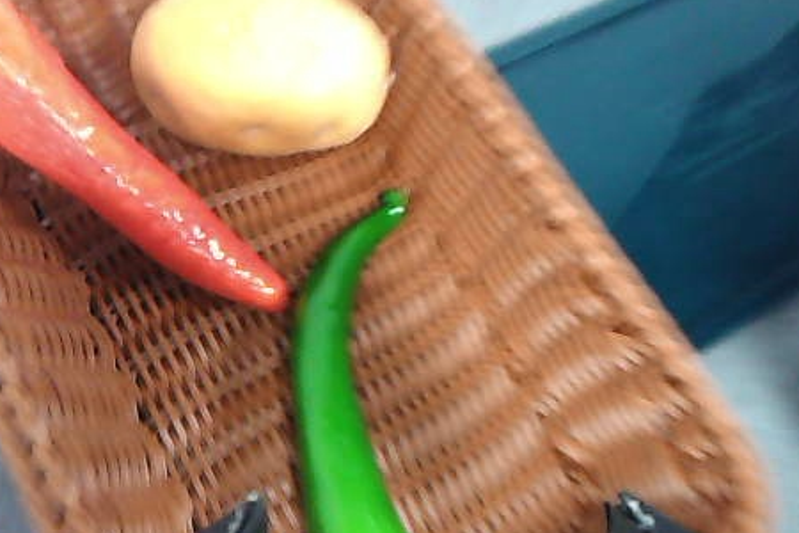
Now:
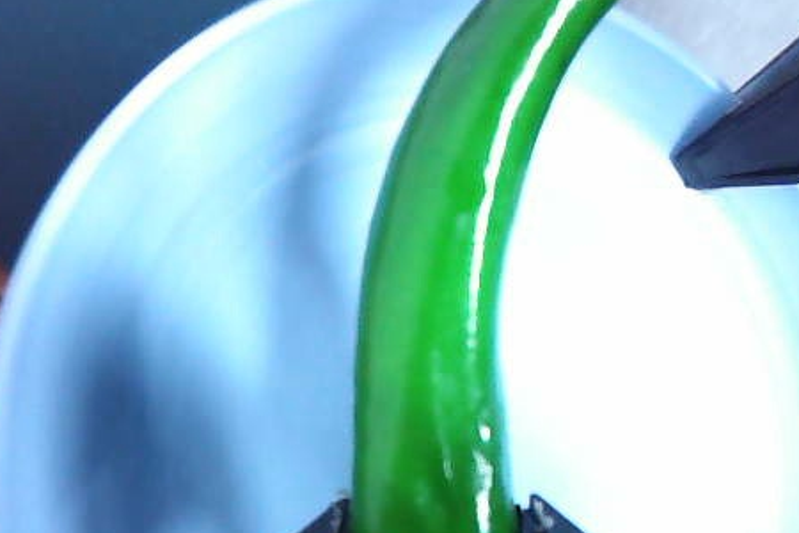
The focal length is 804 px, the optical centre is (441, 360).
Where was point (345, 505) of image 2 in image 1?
on the gripper
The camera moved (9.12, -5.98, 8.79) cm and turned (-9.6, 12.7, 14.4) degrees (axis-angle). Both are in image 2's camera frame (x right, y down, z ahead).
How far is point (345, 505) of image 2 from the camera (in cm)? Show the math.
In image 1: it moves with the camera, so can't triangulate
Depth by eye ≈ 12.7 cm
